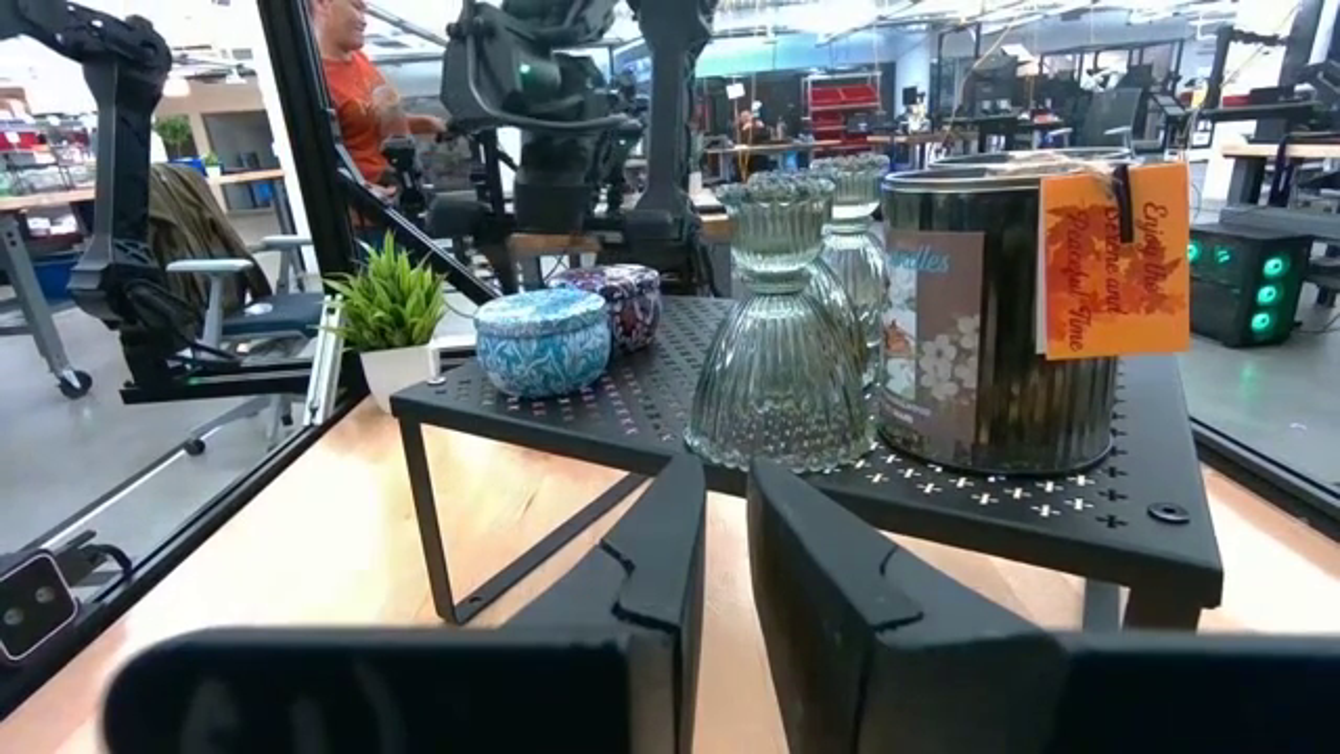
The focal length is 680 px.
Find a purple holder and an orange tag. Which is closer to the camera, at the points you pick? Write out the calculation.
Purple holder: pixel (624, 283), depth ≈ 34.2 cm
Orange tag: pixel (1114, 302), depth ≈ 18.2 cm
Comparison: 18.2 < 34.2
Closer: orange tag
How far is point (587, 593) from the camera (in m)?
0.064
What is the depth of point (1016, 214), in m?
0.185
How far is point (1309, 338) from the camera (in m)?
3.282
